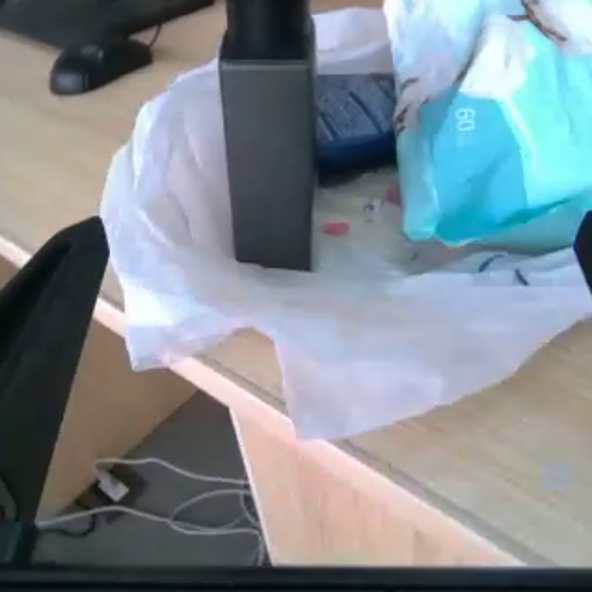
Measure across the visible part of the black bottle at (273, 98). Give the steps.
True size ≈ 2.9 cm
Endpoints: (222, 99), (313, 98)
Size in pixels = √((313 − 222)² + (99 − 98)²) = 91 px
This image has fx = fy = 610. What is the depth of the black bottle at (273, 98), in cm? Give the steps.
Distance = focal length × true size / size in pixels = 610 × 2.9 / 91 = 19.4 cm
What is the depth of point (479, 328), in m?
0.213
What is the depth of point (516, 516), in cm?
19.7
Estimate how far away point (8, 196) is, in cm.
37.5
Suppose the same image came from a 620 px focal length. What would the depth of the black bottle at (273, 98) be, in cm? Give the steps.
Distance = focal length × true size / size in pixels = 620 × 2.9 / 91 = 19.8 cm
